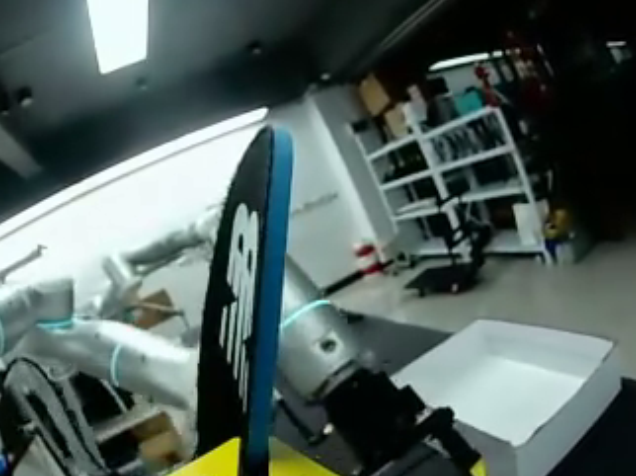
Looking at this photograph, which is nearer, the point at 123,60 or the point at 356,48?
the point at 123,60

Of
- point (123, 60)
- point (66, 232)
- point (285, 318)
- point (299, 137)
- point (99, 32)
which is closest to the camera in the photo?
point (285, 318)

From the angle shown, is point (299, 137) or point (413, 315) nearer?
point (413, 315)

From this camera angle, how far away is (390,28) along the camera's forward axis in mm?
4197

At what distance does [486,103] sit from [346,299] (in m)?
2.794

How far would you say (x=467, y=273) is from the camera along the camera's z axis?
372.9cm

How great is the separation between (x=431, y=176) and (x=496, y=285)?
175.4cm

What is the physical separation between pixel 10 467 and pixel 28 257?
1.022m

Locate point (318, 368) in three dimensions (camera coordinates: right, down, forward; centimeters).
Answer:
(0.3, 12.9, 40.3)

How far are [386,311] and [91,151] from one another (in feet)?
12.570

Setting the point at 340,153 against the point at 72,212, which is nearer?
the point at 72,212

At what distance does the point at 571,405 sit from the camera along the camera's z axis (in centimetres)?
49.3

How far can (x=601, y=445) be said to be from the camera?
0.472 m

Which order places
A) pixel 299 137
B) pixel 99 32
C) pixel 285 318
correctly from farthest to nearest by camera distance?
pixel 299 137 > pixel 99 32 > pixel 285 318

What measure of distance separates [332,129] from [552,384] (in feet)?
16.467

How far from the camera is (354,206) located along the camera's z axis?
549.3 centimetres

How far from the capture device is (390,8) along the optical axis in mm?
3992

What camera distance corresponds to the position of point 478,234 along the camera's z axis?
14.173 ft

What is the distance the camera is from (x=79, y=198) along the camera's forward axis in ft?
14.309

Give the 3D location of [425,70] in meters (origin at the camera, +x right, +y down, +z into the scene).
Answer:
(1.430, -2.178, 5.004)

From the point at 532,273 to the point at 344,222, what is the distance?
8.741 ft

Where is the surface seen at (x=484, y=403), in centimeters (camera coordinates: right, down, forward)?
(33.7, 30.9, 72.8)

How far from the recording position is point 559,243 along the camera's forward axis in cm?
315.1
